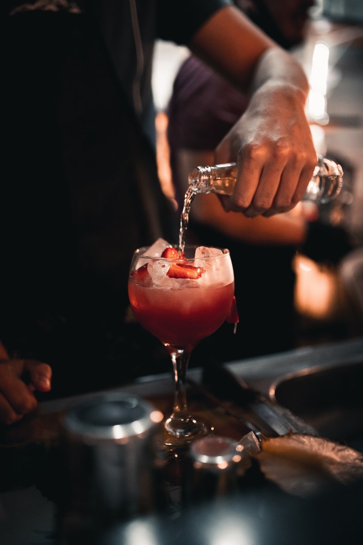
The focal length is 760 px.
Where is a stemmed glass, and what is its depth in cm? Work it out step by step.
Pixel: (181, 313)
Edges: (181, 444), (185, 246)
Span in the image = sqrt((185 - 181)**2 + (444 - 246)**2) = 198 px
True span ~ 19.3 cm
Depth = focal length * true span / span in the image = 760 * 19.3 / 198 = 74.1 cm
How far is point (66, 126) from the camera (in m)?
0.982
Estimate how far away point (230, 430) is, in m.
0.729
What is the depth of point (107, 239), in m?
1.006
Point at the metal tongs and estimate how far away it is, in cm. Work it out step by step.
Pixel: (250, 404)
Edges: (203, 375), (317, 436)
Span in the image = sqrt((317 - 203)**2 + (436 - 375)**2) = 129 px
True span ~ 12.9 cm
Depth = focal length * true span / span in the image = 760 * 12.9 / 129 = 76.0 cm
